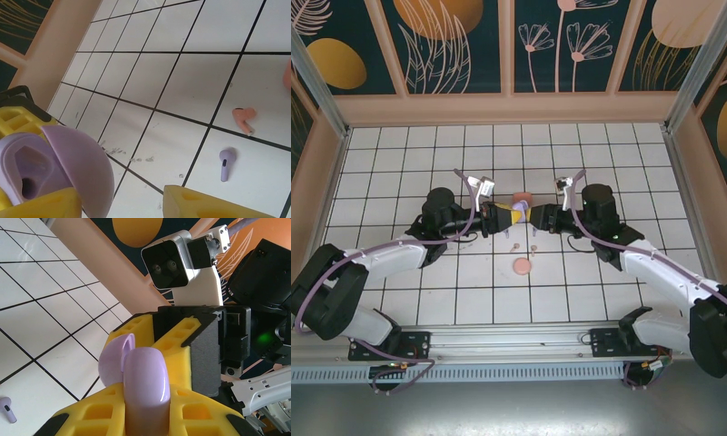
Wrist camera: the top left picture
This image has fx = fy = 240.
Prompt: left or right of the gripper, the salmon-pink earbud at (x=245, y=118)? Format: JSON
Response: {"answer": "right"}

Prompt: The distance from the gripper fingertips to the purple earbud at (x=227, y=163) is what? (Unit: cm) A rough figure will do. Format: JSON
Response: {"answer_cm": 19}

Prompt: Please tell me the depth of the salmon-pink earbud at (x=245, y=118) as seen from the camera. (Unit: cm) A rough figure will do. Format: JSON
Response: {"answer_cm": 25}

